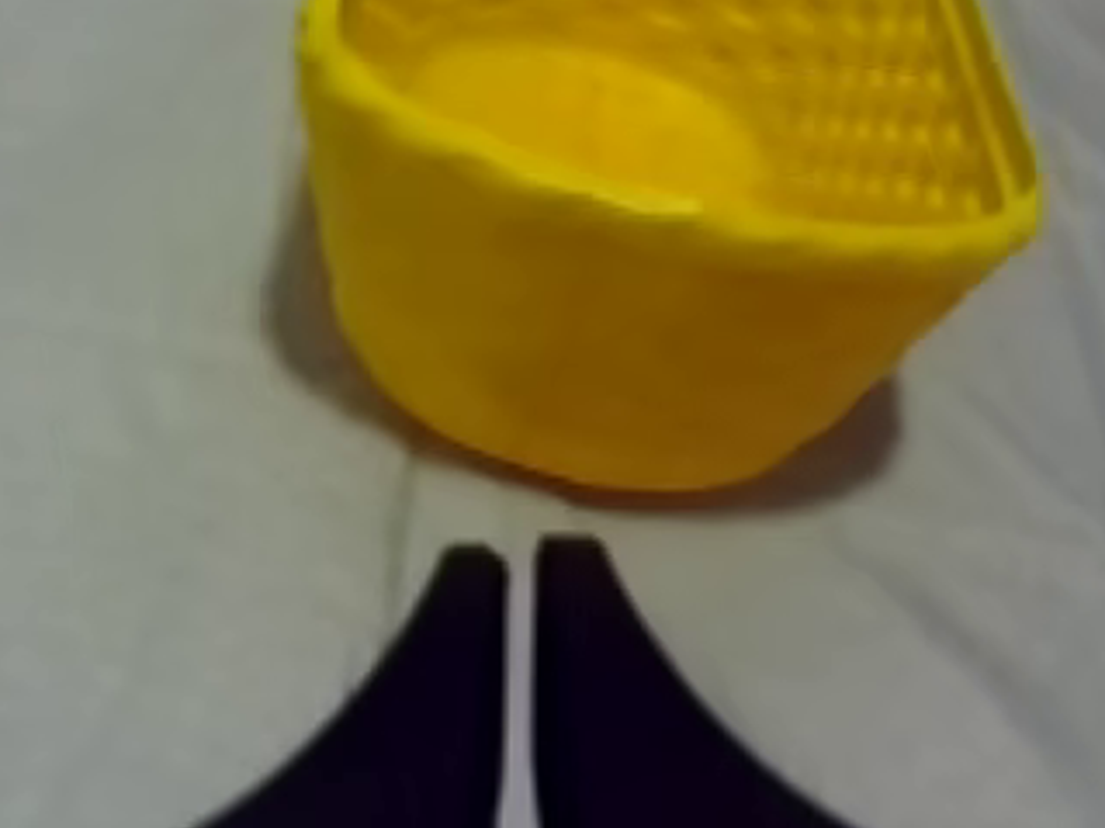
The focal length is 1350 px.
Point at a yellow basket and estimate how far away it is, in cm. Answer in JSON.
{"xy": [725, 258], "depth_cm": 27.4}
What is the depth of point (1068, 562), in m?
0.37
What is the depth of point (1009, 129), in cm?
34.1
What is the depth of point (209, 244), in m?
0.38
